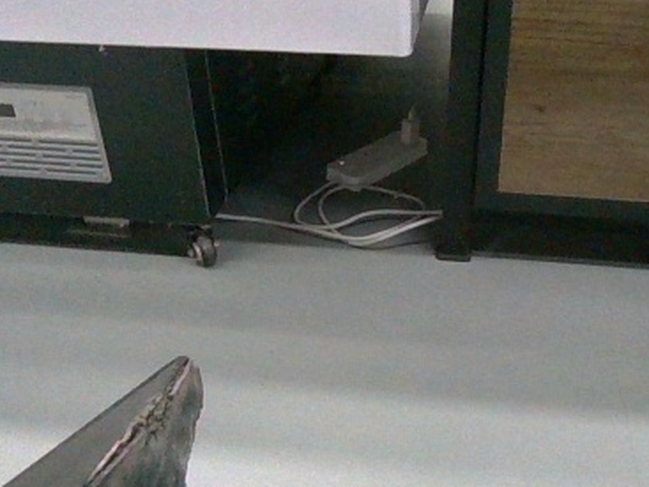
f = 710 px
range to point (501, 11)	85.1 centimeters
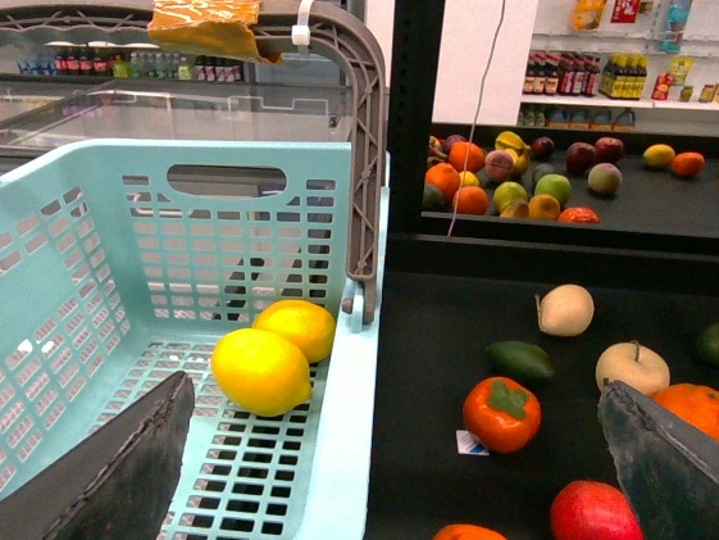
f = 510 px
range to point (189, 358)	47.5 centimeters
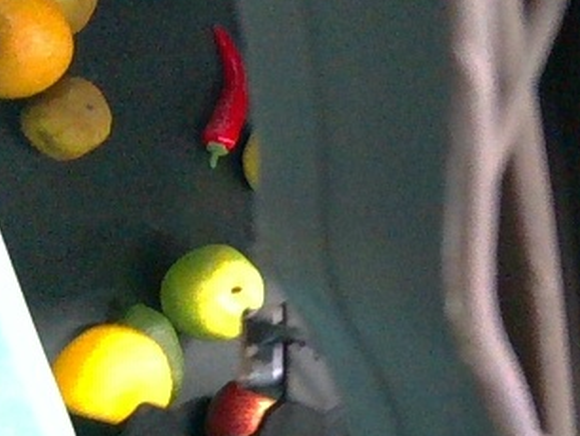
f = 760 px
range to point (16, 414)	22.4 centimeters
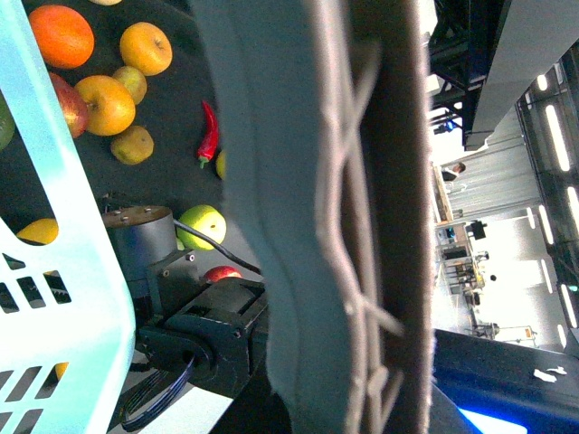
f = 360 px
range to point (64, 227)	19.3 centimeters
